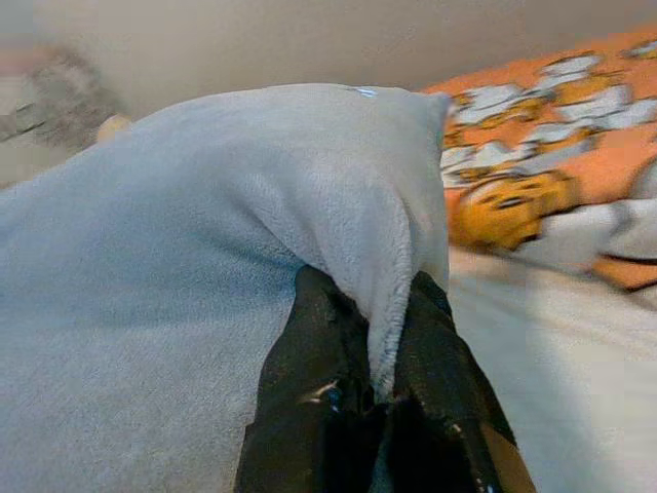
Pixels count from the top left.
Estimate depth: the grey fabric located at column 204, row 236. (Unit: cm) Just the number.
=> 10.6
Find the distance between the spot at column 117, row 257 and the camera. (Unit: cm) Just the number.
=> 11.4
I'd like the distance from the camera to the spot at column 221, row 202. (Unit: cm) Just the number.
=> 10.5
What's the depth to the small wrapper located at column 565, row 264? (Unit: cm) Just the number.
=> not found
